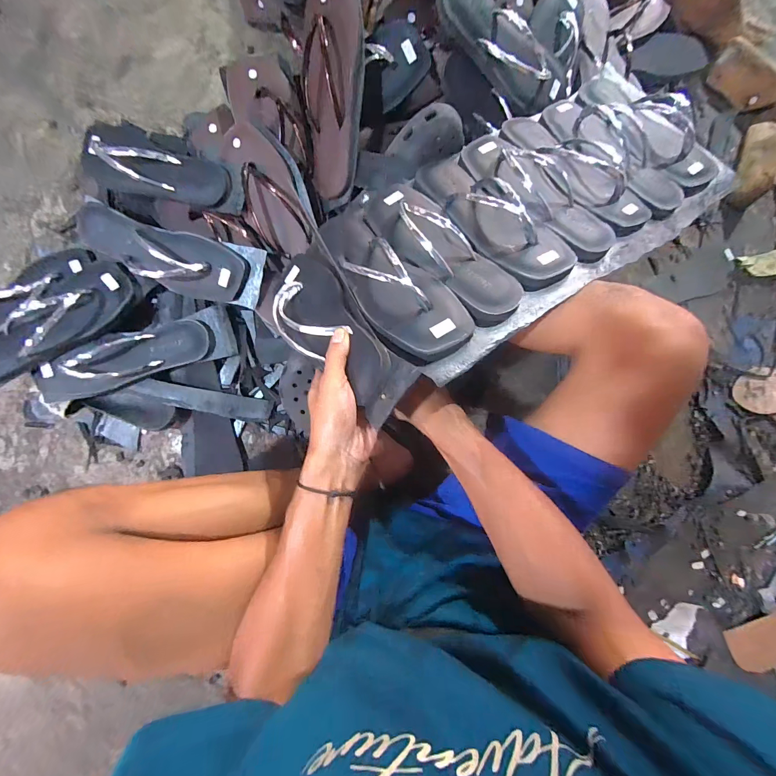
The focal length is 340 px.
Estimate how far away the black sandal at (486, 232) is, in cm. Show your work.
Edges: (436, 164), (559, 281)
Actual size ~ 19.9 cm
Size in the image = sqrt((559 - 436)**2 + (281 - 164)**2) = 170 px
Distance from the camera = focal length * actual size / size in the image = 340 * 19.9 / 170 = 39.8 cm
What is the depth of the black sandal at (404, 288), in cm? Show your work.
Edges: (333, 217), (452, 353)
Actual size ~ 19.6 cm
Size in the image = sqrt((452 - 333)**2 + (353 - 217)**2) = 181 px
Distance from the camera = focal length * actual size / size in the image = 340 * 19.6 / 181 = 36.8 cm
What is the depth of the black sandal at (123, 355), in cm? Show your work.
Edges: (39, 390), (209, 328)
Actual size ~ 26.2 cm
Size in the image = sqrt((209 - 39)**2 + (390 - 328)**2) = 181 px
Distance from the camera = focal length * actual size / size in the image = 340 * 26.2 / 181 = 49.2 cm
